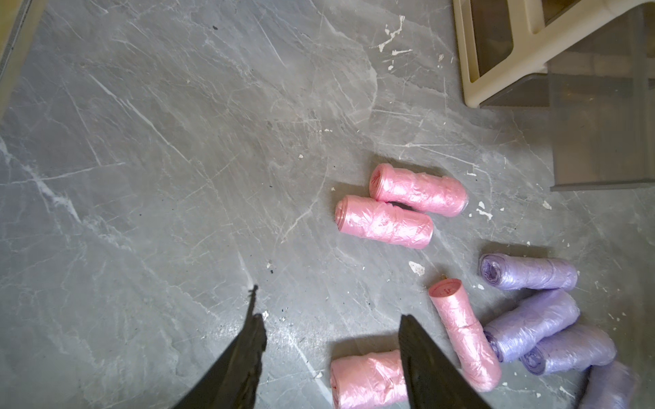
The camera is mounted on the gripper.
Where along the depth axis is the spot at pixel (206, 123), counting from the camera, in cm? Around 24.2 cm
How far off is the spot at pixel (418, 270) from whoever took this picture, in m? Around 0.268 m
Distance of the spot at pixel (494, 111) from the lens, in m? Around 0.307 m
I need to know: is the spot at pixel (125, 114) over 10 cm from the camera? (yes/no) Yes
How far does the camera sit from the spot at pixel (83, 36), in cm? Around 23.0 cm
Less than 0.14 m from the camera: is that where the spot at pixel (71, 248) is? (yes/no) No
